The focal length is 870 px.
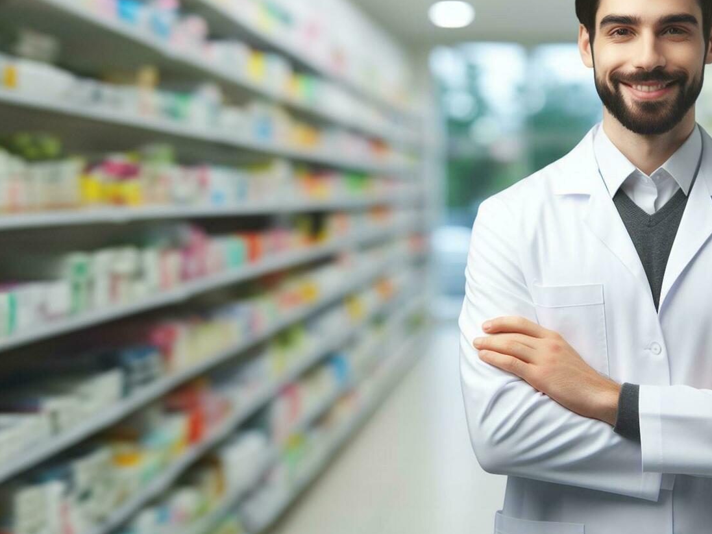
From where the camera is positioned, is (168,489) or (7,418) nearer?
(7,418)

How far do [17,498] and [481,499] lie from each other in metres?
2.85

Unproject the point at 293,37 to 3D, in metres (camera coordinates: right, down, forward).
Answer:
(-0.35, -1.28, 4.86)

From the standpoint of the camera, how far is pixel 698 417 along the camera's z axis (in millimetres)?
1428

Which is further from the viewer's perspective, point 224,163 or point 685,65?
point 224,163

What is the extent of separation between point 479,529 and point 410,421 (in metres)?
2.28

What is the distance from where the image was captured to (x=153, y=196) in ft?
10.1

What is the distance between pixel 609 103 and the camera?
1.55 metres

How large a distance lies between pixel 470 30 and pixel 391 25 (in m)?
0.90

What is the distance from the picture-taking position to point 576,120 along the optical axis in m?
10.3

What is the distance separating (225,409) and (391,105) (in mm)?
4989

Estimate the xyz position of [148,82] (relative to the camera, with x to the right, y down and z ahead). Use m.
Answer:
(-0.73, -0.65, 3.10)

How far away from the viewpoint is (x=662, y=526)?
5.11 feet

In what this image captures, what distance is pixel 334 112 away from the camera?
5.74 meters

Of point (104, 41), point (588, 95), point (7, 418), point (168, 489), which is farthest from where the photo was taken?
point (588, 95)

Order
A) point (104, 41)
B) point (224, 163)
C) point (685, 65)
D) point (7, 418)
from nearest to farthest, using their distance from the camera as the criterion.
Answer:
point (685, 65)
point (7, 418)
point (104, 41)
point (224, 163)

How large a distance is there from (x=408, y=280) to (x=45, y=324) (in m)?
6.72

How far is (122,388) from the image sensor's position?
2.85 meters

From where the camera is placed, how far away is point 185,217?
3985mm

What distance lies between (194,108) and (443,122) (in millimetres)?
7676

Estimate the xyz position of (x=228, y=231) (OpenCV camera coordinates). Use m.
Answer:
(-0.67, -0.19, 4.66)

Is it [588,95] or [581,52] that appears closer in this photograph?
[581,52]

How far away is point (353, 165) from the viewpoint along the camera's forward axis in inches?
255
